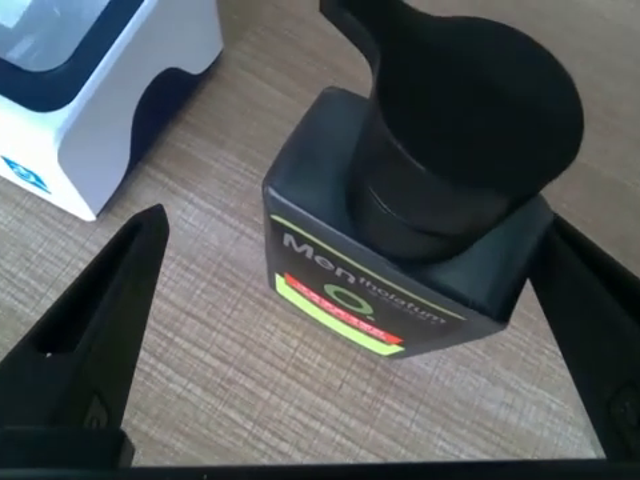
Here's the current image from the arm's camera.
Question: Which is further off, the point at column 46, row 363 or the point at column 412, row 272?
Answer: point at column 412, row 272

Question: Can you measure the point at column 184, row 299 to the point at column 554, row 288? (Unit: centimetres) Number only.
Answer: 14.1

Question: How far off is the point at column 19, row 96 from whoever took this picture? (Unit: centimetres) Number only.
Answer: 14.0

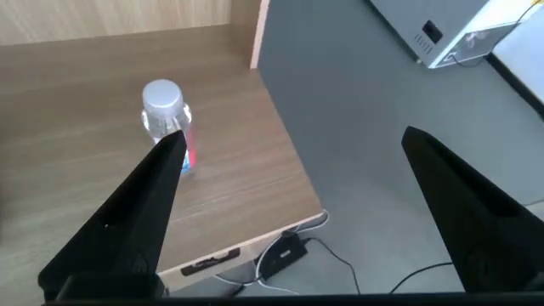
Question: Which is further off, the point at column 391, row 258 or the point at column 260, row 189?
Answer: point at column 391, row 258

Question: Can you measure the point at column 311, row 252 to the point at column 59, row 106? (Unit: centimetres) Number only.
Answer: 103.7

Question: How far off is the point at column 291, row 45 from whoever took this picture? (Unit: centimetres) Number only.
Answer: 169.6

